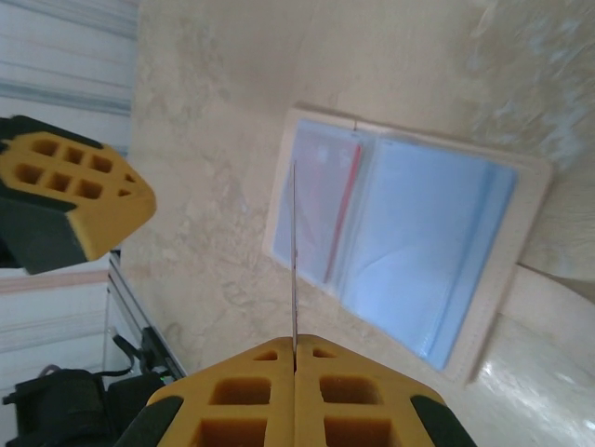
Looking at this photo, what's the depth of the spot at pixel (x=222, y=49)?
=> 0.324m
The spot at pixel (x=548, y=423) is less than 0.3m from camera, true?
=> Yes
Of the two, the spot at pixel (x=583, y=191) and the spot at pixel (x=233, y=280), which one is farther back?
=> The spot at pixel (x=233, y=280)
